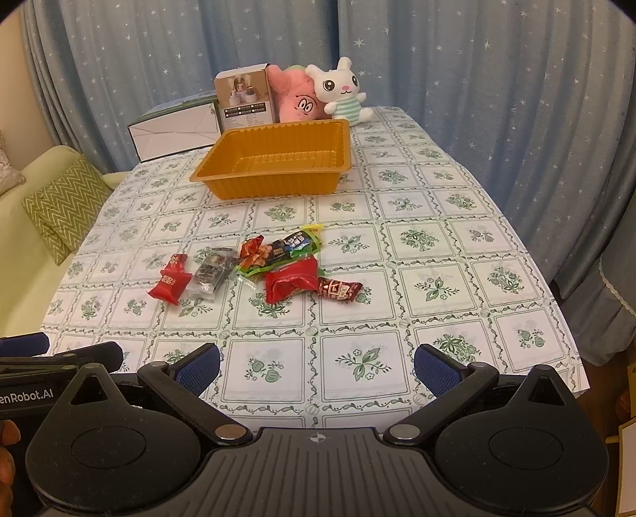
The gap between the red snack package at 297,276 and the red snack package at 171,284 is 0.114 meters.
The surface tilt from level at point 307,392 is 0°.
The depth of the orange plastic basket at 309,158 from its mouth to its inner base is 0.063 meters.
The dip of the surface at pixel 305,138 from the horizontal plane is 80°.
